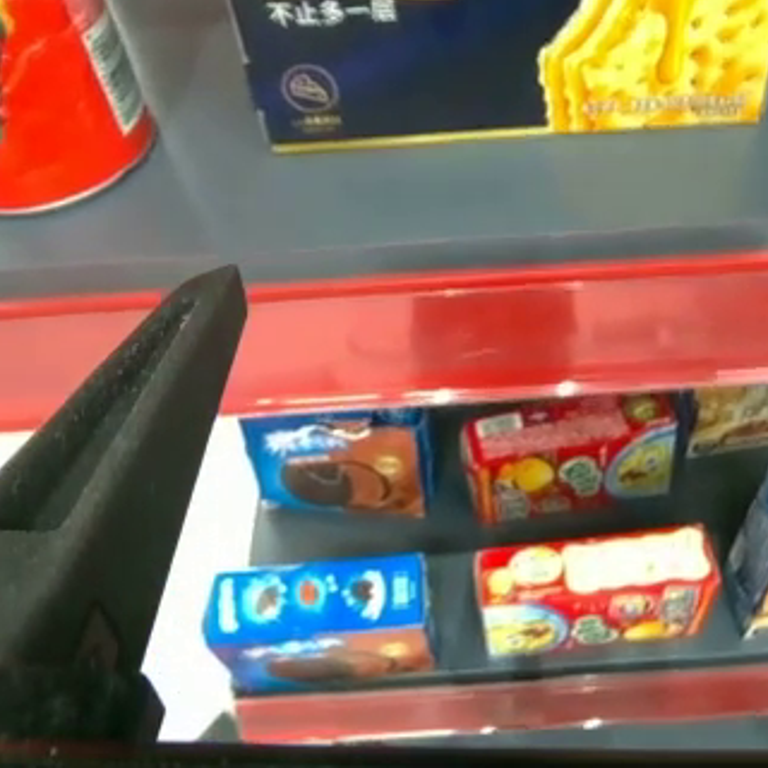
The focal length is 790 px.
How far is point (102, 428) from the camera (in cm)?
9.1
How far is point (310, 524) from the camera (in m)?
0.58
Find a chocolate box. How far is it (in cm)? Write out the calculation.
Location: (313, 625)
Opposite edges: (205, 637), (427, 612)
Size in the image = sqrt((427 - 205)^2 + (637 - 612)^2) = 223 px
Real size ≈ 12.9 cm
Distance = focal length * real size / size in the image = 790 * 12.9 / 223 = 45.7 cm
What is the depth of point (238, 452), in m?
0.59
